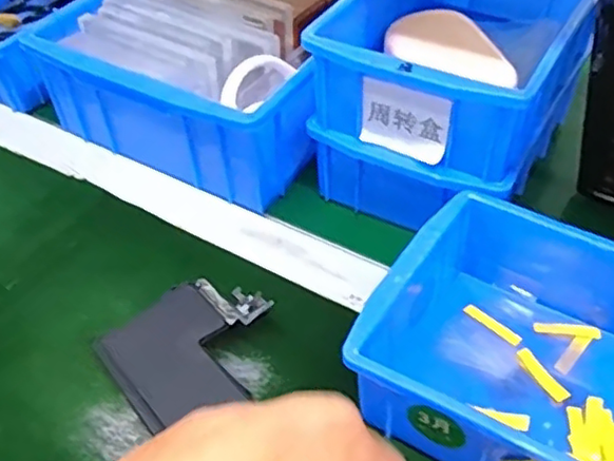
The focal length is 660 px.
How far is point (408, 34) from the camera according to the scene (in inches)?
17.20

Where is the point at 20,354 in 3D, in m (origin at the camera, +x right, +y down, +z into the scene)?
(-0.166, 0.073, 0.374)

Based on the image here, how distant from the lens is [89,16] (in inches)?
19.50

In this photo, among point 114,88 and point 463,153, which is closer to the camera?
point 463,153

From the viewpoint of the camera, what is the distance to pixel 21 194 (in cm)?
47.8

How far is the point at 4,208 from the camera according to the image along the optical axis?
1.534 feet

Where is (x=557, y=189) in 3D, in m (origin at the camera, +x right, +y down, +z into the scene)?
(0.206, -0.032, 0.555)

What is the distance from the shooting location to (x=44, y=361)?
1.209 feet

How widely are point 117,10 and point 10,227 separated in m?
0.182

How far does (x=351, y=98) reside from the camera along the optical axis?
394mm

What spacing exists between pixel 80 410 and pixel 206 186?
189 millimetres

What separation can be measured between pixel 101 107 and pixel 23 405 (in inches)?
9.09

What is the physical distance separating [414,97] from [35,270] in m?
0.260

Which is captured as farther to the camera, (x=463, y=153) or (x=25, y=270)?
(x=25, y=270)

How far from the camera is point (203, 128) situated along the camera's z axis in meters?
0.432

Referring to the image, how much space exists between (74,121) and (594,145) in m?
0.374

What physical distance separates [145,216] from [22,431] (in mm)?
176

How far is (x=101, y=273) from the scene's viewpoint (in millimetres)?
417

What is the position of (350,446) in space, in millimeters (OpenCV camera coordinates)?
(14, 72, 213)

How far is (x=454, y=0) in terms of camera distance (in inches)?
20.57
